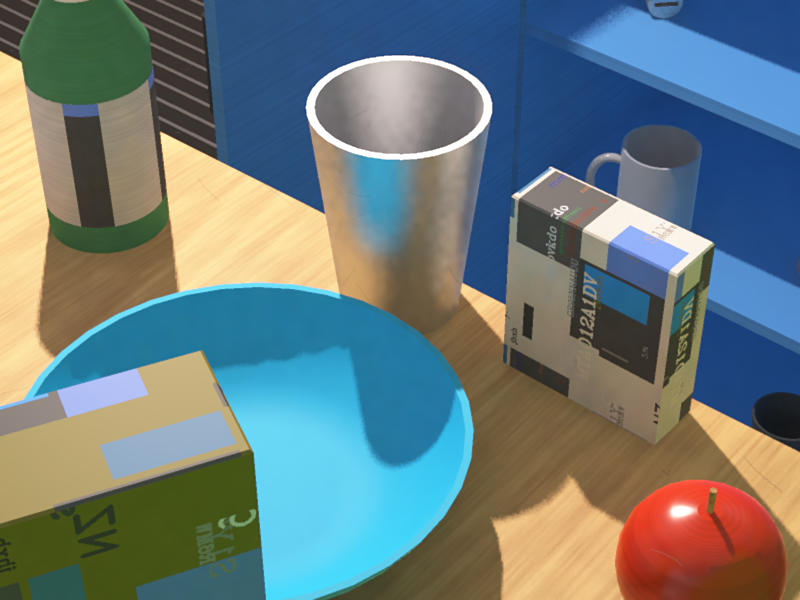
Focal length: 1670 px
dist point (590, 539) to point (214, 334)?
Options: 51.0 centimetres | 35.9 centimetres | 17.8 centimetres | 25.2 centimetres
17.8 centimetres
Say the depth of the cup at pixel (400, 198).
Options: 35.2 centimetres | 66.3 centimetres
66.3 centimetres
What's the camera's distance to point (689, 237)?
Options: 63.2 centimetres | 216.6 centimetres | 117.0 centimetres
63.2 centimetres
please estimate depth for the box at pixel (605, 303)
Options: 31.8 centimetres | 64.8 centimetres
64.8 centimetres
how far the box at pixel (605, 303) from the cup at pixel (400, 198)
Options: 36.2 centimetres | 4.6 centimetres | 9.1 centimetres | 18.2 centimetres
9.1 centimetres
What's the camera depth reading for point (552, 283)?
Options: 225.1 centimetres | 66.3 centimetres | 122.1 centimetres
66.3 centimetres
